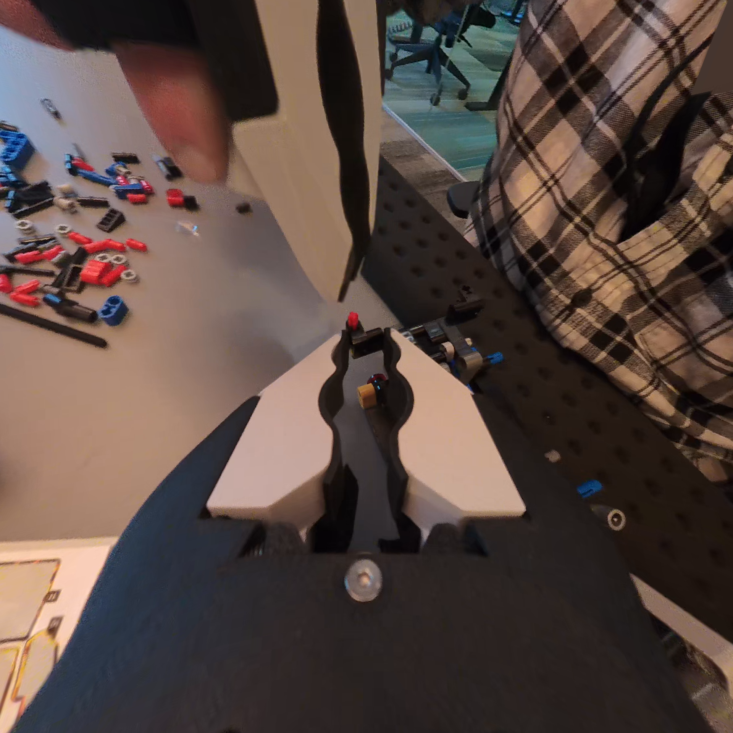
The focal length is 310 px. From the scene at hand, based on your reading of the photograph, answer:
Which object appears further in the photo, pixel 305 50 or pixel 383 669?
pixel 305 50

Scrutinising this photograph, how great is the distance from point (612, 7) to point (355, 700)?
0.935 ft

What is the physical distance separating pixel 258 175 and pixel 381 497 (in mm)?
148

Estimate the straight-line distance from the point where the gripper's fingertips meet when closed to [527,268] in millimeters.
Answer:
139

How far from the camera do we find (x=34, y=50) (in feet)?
0.866

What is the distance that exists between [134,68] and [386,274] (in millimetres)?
164

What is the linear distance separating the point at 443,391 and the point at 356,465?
89 mm

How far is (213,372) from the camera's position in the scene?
0.170 meters

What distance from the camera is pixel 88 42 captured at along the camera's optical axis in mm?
64

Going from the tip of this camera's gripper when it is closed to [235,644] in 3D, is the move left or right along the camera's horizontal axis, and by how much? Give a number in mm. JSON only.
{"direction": "left", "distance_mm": 18}

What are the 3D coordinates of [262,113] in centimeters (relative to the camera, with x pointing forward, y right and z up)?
(7.0, -2.4, 5.7)

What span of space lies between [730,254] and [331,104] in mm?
213

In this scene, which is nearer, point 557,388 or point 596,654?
point 596,654

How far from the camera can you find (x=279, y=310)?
0.201 meters

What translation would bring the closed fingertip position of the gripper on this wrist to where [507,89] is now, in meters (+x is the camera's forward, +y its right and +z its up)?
(0.056, 0.095, 0.172)

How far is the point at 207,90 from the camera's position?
7.7 cm

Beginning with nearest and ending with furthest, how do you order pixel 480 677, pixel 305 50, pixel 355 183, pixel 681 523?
pixel 480 677, pixel 305 50, pixel 355 183, pixel 681 523

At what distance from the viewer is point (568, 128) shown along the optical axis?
18.5 centimetres

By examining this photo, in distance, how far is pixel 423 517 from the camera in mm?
70

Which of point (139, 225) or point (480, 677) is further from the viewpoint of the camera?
point (139, 225)

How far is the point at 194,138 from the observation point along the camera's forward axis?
84 millimetres

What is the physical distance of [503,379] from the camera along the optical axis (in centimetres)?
19.4

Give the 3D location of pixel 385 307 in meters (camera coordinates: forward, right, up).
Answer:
(0.226, 0.014, 0.044)

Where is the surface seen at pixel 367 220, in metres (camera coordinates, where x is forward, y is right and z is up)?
(0.117, 0.001, 0.056)

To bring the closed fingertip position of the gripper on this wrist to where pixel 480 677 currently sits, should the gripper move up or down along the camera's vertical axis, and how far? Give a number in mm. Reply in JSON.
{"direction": "down", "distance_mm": 56}

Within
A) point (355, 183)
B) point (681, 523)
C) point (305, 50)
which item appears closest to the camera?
point (305, 50)

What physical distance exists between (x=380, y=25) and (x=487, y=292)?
0.165 metres
